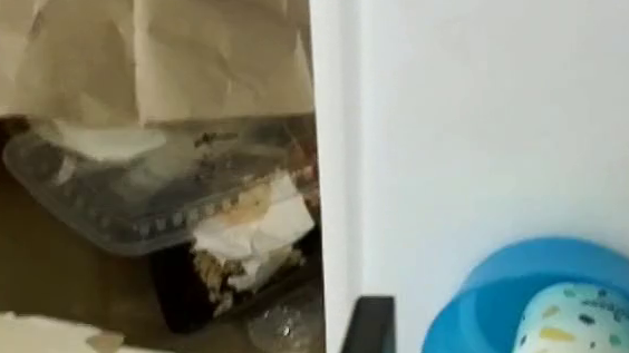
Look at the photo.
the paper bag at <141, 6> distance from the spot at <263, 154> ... 14.0 cm
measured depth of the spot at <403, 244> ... 39.2 cm
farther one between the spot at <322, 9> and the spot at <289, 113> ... the spot at <289, 113>
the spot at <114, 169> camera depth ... 69.1 cm
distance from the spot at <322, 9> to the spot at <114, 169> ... 38.3 cm
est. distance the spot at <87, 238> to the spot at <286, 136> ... 17.2 cm
